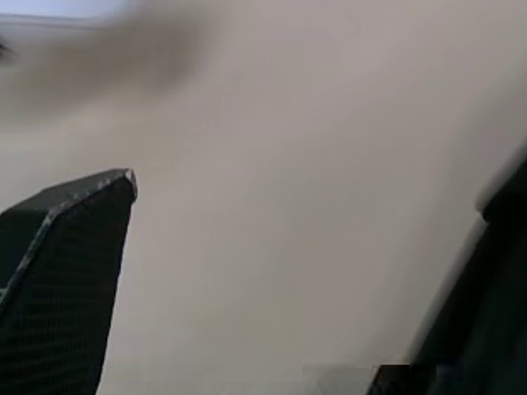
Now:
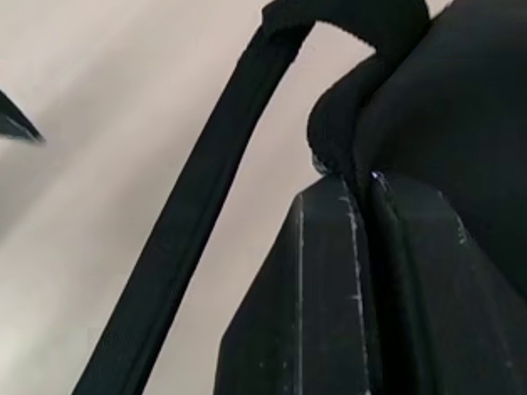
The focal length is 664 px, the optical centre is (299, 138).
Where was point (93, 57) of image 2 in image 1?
out of view
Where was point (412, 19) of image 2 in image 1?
moved
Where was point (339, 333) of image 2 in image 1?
on the gripper
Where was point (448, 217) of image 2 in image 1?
on the gripper
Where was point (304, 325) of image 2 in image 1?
on the gripper
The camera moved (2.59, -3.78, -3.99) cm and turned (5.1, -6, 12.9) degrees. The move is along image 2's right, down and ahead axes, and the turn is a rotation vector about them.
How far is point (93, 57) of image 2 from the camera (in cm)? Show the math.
Match in image 1: out of view, so can't triangulate
Depth by eye ≈ 42.2 cm
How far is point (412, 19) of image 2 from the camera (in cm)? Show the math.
Match in image 1: it moved, so can't triangulate
Depth by eye ≈ 13.2 cm
